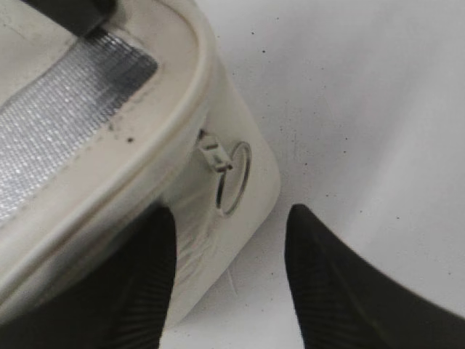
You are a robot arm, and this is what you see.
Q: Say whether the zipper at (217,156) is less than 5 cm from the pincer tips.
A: Yes.
